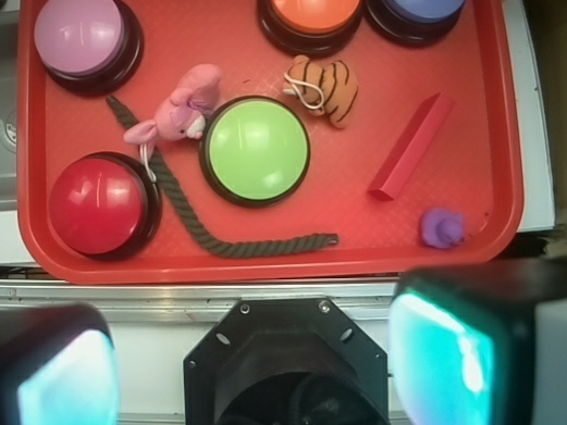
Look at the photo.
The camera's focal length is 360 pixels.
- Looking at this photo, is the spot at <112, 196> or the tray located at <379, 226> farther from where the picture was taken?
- The tray located at <379, 226>.
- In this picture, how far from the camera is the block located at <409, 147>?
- Approximately 28.1cm.
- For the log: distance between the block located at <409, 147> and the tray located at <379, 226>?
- Approximately 6.9cm.
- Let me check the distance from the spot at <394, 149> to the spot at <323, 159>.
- Approximately 5.9cm.
